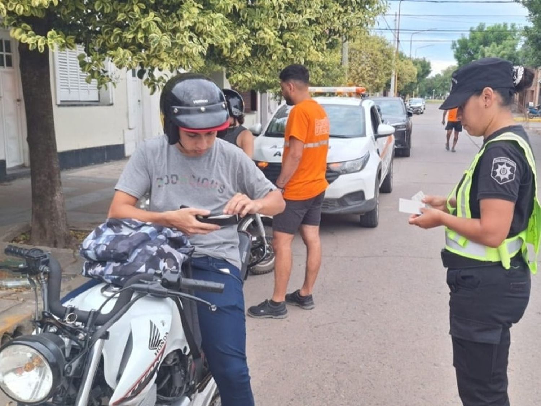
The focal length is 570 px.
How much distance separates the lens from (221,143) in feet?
8.64

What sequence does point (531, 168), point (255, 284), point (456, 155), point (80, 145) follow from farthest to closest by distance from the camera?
point (456, 155) > point (80, 145) > point (255, 284) > point (531, 168)

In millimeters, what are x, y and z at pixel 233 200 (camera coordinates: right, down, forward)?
(-154, -9, 2355)

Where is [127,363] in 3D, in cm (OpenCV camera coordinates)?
(-49, 54, 191)

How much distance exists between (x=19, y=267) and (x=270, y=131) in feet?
20.8

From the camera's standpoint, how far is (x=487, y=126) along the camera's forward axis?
2379 millimetres

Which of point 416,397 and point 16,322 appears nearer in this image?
point 416,397

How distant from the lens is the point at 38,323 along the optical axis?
1.88 meters

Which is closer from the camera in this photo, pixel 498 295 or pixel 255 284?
pixel 498 295

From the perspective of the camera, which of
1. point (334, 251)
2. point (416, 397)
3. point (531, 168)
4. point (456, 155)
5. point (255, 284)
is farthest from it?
point (456, 155)

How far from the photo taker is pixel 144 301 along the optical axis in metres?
2.08

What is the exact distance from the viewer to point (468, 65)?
241 centimetres

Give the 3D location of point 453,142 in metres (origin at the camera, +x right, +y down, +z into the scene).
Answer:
(5.97, -1.96, 18.42)

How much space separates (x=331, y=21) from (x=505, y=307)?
19.4ft

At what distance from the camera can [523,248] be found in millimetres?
2422

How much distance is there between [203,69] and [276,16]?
178 cm

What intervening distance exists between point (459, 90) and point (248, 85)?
5.30 metres

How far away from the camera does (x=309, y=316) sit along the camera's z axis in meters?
4.87

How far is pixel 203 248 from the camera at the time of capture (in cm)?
255

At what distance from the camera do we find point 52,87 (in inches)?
450

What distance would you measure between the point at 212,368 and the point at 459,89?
5.34 ft

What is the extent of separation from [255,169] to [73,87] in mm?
10784

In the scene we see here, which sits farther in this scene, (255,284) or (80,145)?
(80,145)
